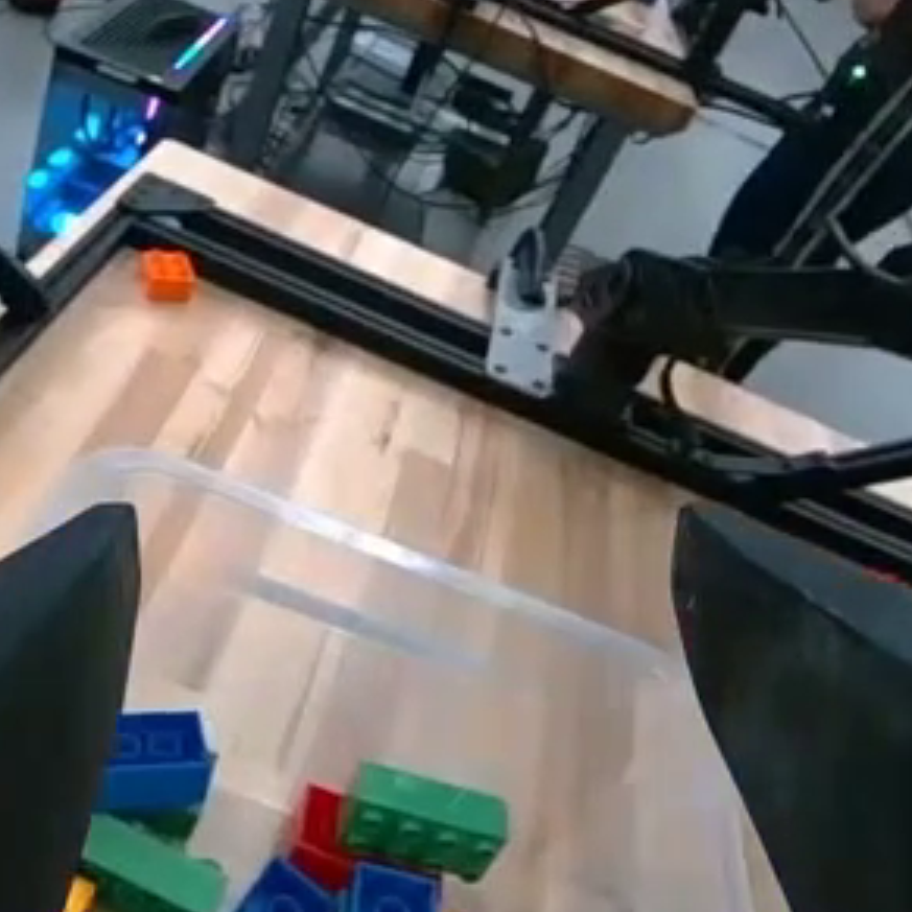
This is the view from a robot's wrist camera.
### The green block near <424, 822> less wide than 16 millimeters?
no

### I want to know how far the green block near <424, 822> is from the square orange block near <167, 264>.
~436 millimeters

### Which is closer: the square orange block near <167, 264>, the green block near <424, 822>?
the green block

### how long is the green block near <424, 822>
~63 millimeters

